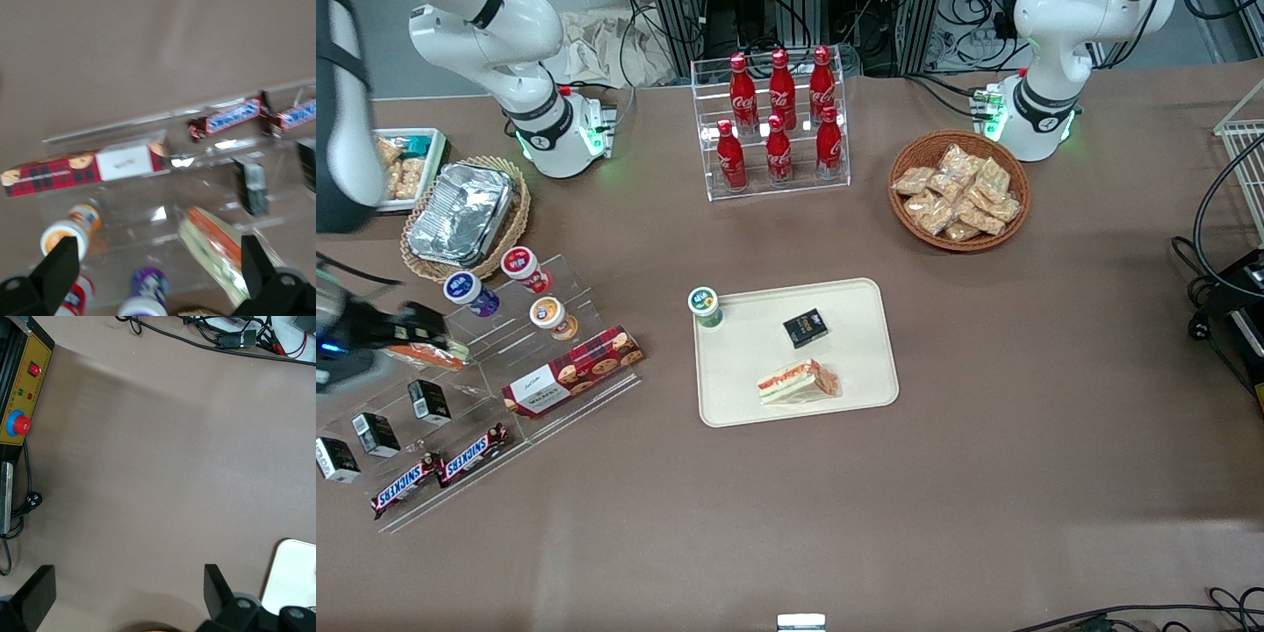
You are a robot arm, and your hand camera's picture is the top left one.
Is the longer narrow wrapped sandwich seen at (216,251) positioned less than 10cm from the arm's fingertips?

nope

